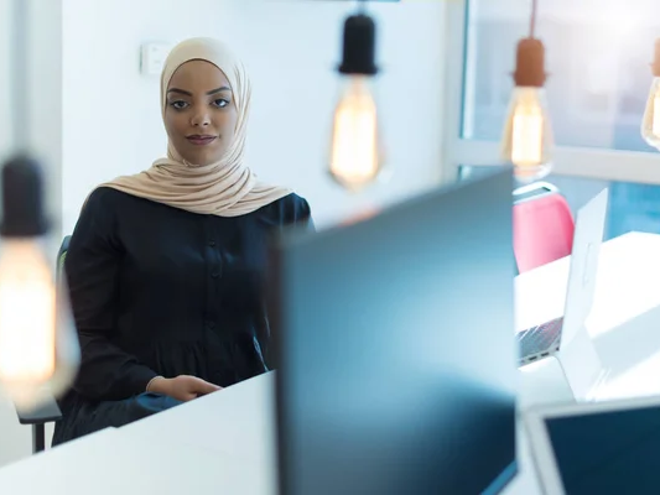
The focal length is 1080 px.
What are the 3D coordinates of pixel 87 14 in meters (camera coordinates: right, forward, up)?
(-0.66, 2.96, 0.64)

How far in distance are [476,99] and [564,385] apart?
2.78 meters

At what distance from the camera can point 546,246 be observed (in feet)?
10.2

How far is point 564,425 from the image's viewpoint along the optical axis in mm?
927

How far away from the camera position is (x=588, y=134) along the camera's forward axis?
428 cm

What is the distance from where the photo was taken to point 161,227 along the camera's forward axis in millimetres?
2313

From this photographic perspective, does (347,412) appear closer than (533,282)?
Yes

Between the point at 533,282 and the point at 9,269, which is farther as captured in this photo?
the point at 533,282

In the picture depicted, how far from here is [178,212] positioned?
2.34 metres

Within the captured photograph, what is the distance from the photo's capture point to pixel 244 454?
62.9 inches

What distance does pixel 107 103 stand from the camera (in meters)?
3.07

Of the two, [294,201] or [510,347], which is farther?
[294,201]

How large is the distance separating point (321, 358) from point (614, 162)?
3518mm

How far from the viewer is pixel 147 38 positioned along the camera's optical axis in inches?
124

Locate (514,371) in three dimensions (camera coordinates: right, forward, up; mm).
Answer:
(216, 1264, -146)

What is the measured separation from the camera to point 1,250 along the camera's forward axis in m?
1.07

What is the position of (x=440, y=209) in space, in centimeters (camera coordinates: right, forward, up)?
(11, 104, 4)

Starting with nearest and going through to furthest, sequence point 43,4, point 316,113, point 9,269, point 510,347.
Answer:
1. point 9,269
2. point 510,347
3. point 43,4
4. point 316,113

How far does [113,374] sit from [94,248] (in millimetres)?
275

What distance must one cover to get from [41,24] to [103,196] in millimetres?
813

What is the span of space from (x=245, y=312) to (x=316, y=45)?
175cm

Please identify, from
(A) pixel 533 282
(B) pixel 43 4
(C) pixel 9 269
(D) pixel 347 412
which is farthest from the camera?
(B) pixel 43 4

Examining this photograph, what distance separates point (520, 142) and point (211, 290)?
738mm
